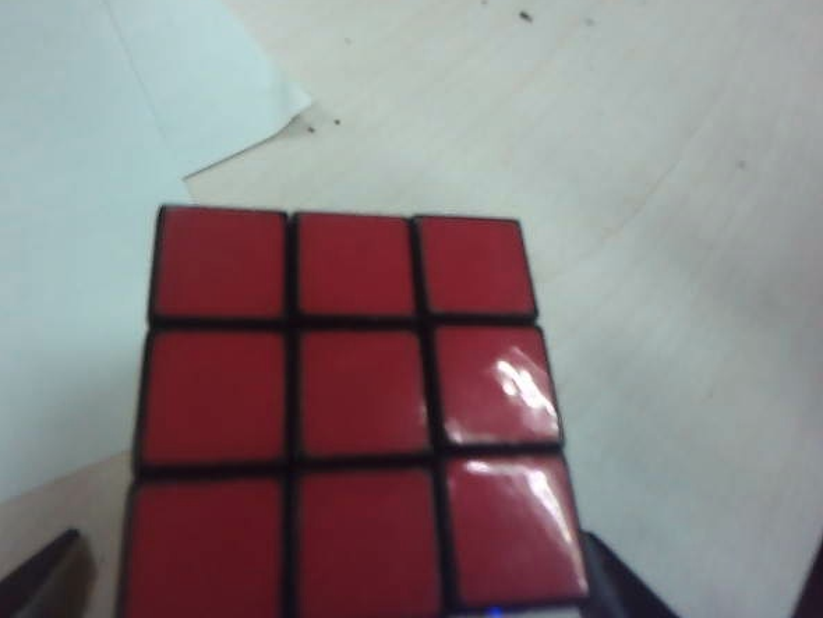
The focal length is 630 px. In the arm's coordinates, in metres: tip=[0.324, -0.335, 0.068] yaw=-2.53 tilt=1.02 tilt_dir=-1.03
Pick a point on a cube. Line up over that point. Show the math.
Cube: at (352, 410)
Going straight down, the gripper lands at: (328, 538)
Gap right in the image ~ 0.001 m
Gap up in the image ~ 0.012 m
Image right, in the arm's axes = (cos(yaw), sin(yaw)) = (cos(-2.53), sin(-2.53)) = (-0.819, -0.574)
Image up, in the arm's axes = (-sin(yaw), cos(yaw)) = (0.574, -0.819)
Move = gap right * image right + gap up * image up = 0.001 * (-0.819, -0.574) + 0.012 * (0.574, -0.819) = (0.006, -0.010) m
New position = tip + move = (0.324, -0.335) + (0.006, -0.010) = (0.330, -0.345) m
Length of the move = sqrt(0.006**2 + (-0.010)**2) = 0.012 m
Already lined up (within 0.02 m)? 0.012 < 0.02, so yes
